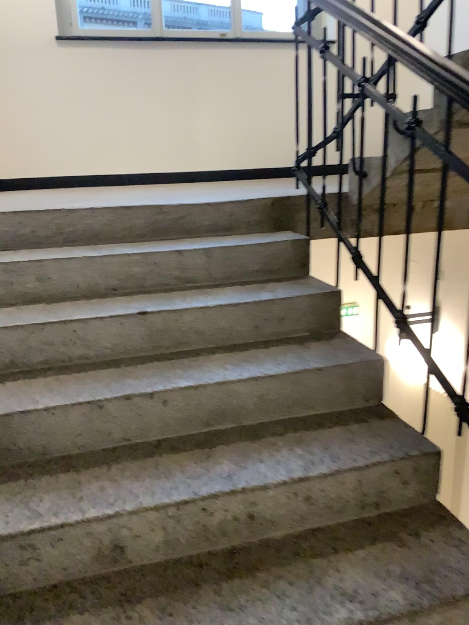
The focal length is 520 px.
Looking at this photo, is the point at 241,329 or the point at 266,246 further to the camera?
the point at 266,246

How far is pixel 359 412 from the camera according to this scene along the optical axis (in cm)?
162

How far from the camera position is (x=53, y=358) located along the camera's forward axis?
5.40ft

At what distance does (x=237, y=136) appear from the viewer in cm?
439

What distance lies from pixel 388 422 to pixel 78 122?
139 inches

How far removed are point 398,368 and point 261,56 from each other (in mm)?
2863

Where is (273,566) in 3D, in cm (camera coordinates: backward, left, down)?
(-119, -9, 60)

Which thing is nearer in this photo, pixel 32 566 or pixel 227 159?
pixel 32 566

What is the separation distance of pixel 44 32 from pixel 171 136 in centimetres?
118

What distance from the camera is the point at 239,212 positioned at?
2.30m

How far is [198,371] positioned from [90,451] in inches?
14.9

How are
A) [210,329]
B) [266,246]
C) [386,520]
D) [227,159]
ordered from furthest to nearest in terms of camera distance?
1. [227,159]
2. [266,246]
3. [210,329]
4. [386,520]

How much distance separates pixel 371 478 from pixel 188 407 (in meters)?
0.53

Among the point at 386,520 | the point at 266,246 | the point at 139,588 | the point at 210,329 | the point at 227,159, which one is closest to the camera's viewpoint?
the point at 139,588

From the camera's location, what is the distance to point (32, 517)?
1175mm

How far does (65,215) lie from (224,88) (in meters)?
2.63

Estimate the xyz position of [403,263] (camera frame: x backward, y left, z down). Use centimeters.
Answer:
(-180, -58, -14)

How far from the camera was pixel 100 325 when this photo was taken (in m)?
1.69

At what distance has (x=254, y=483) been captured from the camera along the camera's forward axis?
4.17ft

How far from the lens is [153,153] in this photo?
4277mm

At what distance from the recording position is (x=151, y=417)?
1.48 meters

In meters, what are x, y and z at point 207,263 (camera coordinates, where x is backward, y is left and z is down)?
(-2.02, 0.10, -0.16)

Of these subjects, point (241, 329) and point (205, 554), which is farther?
point (241, 329)
